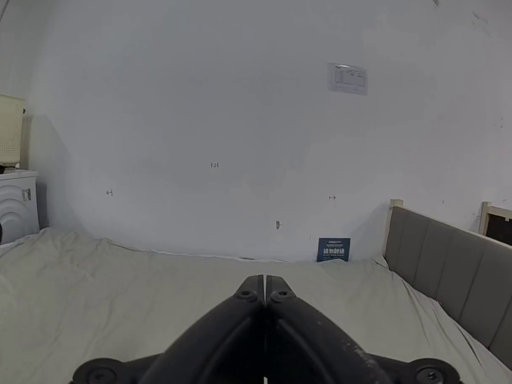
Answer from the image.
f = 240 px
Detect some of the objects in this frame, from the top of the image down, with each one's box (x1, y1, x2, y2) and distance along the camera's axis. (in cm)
1. white paper notice: [328, 63, 367, 95]; 118.7 cm
2. dark blue sign: [317, 238, 350, 262]; 122.4 cm

